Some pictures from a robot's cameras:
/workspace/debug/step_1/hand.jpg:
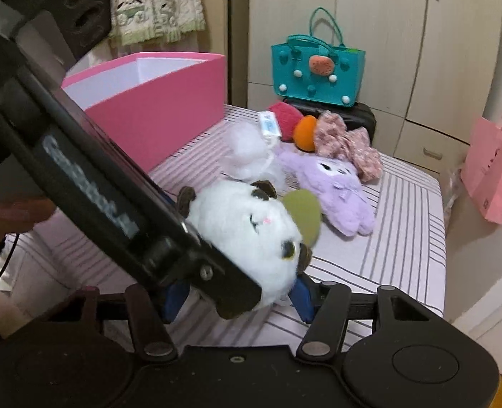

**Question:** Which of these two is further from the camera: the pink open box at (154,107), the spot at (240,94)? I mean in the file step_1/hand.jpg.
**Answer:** Looks like the spot at (240,94).

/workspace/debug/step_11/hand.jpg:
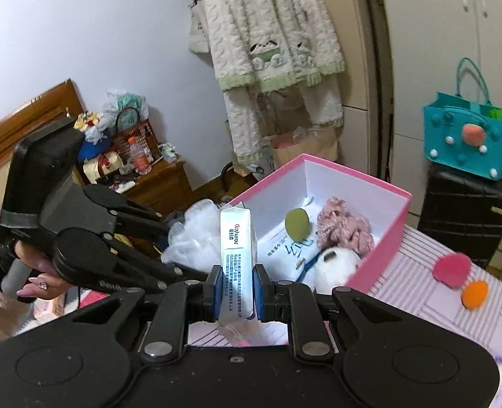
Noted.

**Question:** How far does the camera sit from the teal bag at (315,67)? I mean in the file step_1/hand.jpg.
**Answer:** I'd say 74.8 cm.

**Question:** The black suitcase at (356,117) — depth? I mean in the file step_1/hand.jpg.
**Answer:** Roughly 81.6 cm.

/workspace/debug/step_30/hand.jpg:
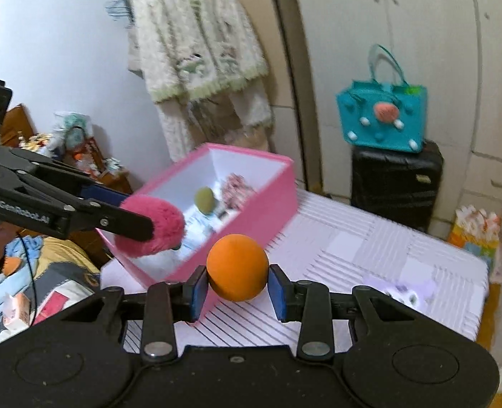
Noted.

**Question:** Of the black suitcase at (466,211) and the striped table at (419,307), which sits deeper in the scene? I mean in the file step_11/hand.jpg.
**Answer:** The black suitcase sits farther back.

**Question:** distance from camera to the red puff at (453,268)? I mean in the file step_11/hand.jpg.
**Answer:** Looks like 28.0 cm.

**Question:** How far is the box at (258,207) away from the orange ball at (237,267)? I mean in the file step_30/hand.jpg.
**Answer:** ~23.7 cm

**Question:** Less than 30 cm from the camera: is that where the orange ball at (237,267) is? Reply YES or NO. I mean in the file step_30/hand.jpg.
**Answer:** YES.

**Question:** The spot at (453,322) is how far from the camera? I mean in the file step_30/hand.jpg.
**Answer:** Depth: 24.6 cm.

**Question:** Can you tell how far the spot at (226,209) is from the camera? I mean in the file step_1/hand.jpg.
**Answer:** Maybe 12.7 cm.

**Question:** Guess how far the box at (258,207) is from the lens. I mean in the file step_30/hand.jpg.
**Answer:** 37.1 cm.

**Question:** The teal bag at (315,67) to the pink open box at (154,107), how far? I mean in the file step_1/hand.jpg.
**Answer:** Looks like 65.9 cm.

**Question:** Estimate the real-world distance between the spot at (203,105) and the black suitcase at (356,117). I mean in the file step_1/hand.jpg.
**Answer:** The distance is about 64.3 cm.

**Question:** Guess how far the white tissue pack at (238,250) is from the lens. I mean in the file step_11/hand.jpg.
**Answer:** Approximately 15.2 cm.

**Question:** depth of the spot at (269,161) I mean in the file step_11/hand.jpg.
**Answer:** 132.1 cm, roughly.

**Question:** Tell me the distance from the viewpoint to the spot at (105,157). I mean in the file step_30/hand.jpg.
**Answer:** Depth: 137.7 cm.

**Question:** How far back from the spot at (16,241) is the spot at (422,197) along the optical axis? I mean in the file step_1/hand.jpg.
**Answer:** 10.5 cm behind.

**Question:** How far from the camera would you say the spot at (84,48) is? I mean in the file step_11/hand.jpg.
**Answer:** Roughly 93.4 cm.

